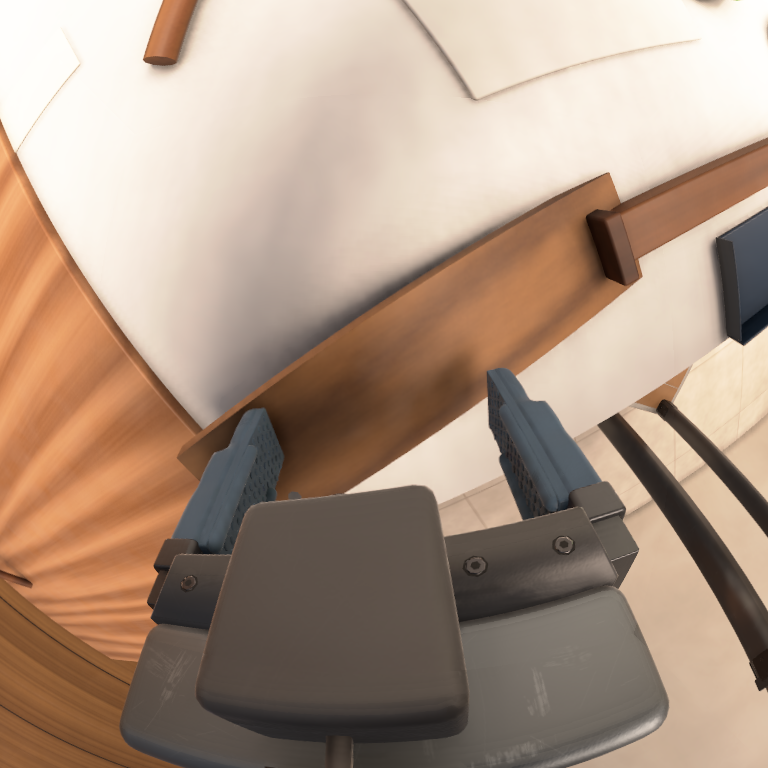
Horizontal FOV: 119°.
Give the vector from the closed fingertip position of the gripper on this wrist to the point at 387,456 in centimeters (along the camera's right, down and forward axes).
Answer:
(0.4, 2.3, 3.0)

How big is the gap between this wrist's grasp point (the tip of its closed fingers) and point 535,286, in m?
0.103

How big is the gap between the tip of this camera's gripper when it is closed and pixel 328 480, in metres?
0.052

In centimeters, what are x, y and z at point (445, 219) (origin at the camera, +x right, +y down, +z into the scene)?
(3.2, -8.6, 17.8)

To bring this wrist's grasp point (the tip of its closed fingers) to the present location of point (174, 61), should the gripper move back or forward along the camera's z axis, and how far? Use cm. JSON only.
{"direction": "back", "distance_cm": 3.7}

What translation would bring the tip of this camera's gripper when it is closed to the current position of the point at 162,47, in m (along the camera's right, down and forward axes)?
(-0.111, -0.186, -0.050)

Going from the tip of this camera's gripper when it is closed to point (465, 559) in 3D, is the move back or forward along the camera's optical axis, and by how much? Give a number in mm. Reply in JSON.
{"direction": "back", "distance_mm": 94}

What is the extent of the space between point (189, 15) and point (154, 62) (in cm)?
3.3

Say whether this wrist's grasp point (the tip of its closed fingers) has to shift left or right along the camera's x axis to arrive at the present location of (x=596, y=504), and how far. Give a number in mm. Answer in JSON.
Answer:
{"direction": "right", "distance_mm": 53}

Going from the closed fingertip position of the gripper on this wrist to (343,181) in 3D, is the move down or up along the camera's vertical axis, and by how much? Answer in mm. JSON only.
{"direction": "up", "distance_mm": 117}

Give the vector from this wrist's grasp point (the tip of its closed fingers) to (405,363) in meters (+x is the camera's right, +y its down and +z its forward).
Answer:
(0.012, -0.024, 0.014)

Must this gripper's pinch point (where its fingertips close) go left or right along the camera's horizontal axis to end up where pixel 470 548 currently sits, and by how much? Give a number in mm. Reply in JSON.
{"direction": "right", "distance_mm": 19}

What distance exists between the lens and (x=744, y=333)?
193 millimetres

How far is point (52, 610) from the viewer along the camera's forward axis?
45.4cm

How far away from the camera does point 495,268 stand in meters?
0.165

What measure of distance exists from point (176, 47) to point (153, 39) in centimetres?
1.5

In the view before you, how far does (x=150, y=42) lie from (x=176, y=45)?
15mm

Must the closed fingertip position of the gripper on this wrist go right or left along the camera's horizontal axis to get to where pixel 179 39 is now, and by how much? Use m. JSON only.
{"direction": "left", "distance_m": 0.105}

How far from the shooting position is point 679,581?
101.9cm

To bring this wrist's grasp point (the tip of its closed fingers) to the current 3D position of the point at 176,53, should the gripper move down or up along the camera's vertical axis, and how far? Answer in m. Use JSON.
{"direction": "up", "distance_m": 0.188}
